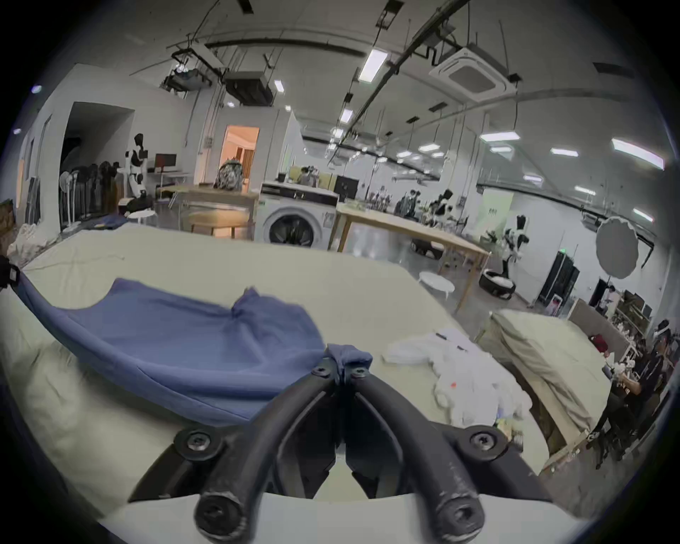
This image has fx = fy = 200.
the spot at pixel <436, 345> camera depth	46.8 centimeters
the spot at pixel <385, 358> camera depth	43.9 centimeters
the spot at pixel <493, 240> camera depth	297.0 centimeters
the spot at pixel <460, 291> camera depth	279.1 centimeters
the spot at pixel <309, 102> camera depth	641.2 centimeters
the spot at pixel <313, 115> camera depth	675.4 centimeters
